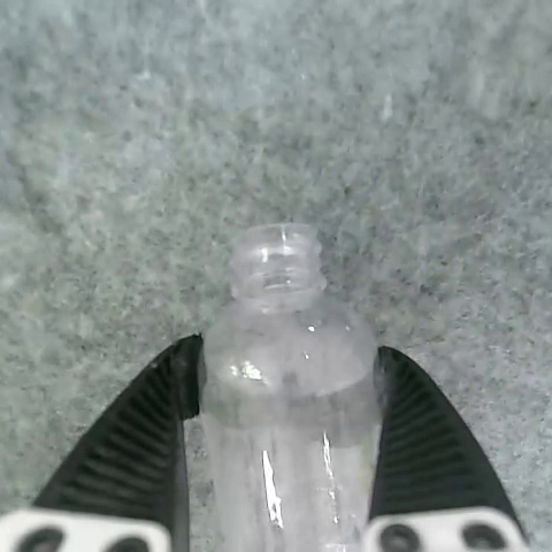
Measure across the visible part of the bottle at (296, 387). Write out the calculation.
Actual span ≈ 4.0 cm
Edge pixels: (201, 387), (374, 387)
Span in the image = 374 - 201 = 173 px
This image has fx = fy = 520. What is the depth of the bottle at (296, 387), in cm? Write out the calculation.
Depth = focal length * actual span / span in the image = 520 * 4.0 / 173 = 12.0 cm
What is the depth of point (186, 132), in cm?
12.1
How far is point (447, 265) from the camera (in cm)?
13.6
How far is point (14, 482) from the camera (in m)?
0.144
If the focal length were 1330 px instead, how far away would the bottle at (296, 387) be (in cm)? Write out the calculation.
Depth = focal length * actual span / span in the image = 1330 * 4.0 / 173 = 30.8 cm
